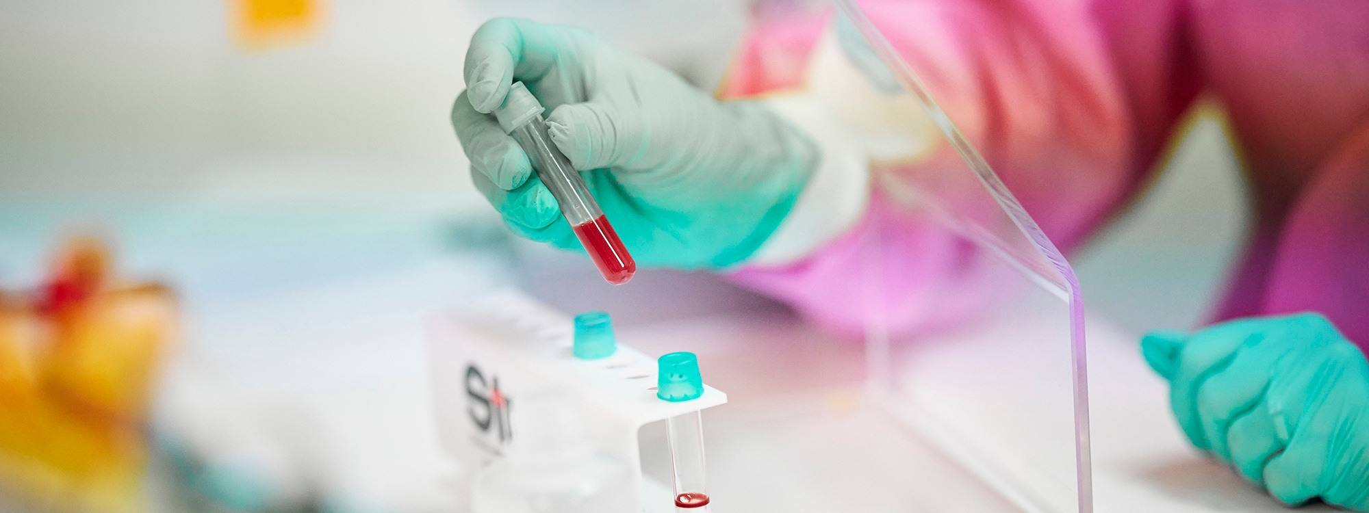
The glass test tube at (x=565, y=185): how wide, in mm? 11 millimeters
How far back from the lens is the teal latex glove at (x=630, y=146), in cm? 52.8 centimeters
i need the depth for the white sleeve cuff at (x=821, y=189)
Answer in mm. 679 millimeters
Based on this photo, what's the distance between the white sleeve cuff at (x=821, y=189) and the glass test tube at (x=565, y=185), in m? 0.220 meters
